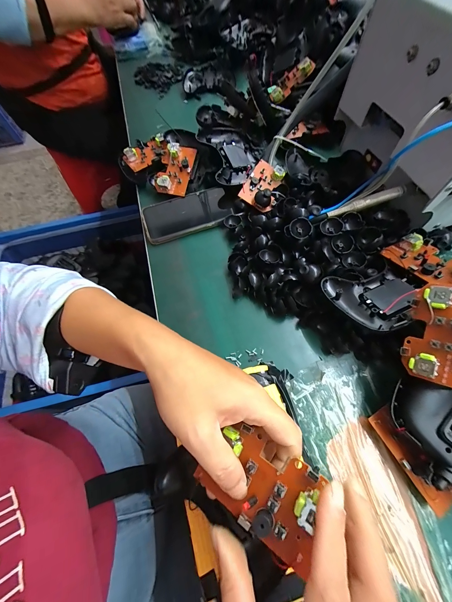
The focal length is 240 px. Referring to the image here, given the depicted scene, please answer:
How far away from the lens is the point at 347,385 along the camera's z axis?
0.927ft

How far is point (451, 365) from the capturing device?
0.215 metres

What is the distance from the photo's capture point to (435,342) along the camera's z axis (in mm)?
221

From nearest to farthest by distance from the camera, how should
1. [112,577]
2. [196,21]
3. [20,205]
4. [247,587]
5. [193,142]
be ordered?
1. [247,587]
2. [112,577]
3. [193,142]
4. [196,21]
5. [20,205]

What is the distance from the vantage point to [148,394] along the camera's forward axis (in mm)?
469

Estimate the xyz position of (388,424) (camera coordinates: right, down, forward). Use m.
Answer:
(0.172, 0.131, 0.252)

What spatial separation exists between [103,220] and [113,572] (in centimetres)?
94.0

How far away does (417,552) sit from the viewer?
222mm

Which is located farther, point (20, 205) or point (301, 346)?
point (20, 205)

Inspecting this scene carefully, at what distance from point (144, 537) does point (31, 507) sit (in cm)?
21.6

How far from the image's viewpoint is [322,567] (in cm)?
11.6

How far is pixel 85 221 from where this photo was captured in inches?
34.92

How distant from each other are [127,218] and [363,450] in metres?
0.973

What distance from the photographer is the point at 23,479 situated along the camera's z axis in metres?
0.164

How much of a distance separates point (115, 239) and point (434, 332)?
102.8 centimetres

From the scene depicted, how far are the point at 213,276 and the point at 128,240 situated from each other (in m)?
0.782

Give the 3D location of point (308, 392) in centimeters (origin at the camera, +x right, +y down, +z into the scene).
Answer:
(9.7, 10.8, 28.0)

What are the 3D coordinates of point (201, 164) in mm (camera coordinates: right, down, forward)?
(-45, -245, 429)

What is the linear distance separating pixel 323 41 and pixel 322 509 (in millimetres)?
725

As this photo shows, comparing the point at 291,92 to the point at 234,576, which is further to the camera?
the point at 291,92

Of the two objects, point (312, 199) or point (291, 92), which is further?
point (291, 92)

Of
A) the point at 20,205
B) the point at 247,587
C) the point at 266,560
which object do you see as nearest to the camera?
the point at 247,587

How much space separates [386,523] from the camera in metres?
0.229
